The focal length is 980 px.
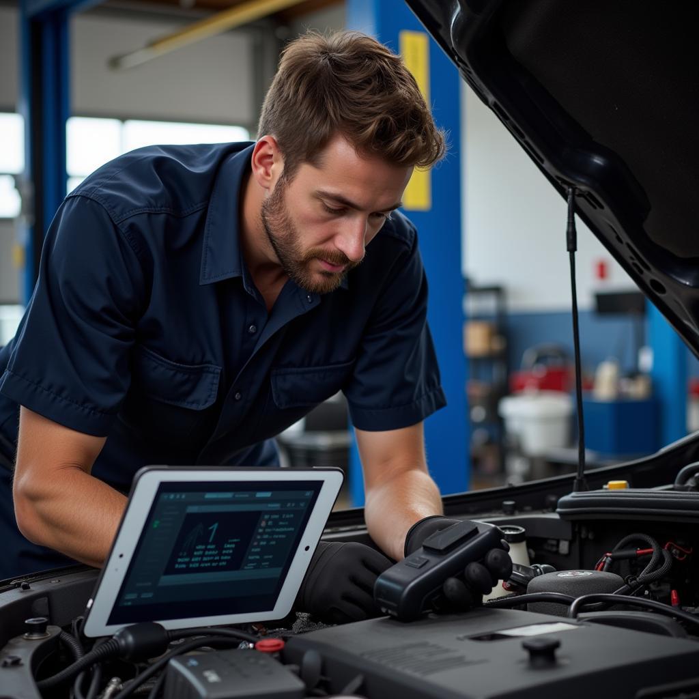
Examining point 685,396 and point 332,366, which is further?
point 685,396

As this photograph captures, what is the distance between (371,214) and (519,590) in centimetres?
48

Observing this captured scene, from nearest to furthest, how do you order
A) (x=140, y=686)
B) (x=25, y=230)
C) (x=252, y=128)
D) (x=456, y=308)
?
(x=140, y=686), (x=456, y=308), (x=25, y=230), (x=252, y=128)

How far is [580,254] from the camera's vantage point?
7188mm

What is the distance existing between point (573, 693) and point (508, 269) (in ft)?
24.1

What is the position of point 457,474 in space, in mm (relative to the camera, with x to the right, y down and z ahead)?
(322, 371, 2918)

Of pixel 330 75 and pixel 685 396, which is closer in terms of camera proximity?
pixel 330 75

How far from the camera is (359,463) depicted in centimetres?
284

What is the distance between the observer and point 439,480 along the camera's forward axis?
2877 mm

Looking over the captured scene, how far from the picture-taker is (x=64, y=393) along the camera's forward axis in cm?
114

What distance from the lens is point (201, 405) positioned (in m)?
1.31

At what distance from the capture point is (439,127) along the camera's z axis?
287cm

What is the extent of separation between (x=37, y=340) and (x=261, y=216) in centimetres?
34

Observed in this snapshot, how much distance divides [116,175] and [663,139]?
67 cm

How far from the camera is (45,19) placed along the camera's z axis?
4984 mm

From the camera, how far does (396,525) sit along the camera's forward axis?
4.03ft

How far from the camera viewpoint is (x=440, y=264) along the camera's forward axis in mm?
2867

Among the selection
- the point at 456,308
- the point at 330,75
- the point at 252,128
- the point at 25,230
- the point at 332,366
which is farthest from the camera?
the point at 252,128

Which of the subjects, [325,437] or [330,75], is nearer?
[330,75]

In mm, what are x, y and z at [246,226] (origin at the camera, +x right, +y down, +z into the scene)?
(-145, -173, 1376)

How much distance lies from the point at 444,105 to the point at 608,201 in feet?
5.80

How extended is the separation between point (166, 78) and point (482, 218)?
9.72 feet

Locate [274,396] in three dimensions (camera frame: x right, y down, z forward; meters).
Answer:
(-0.11, 0.07, 1.39)
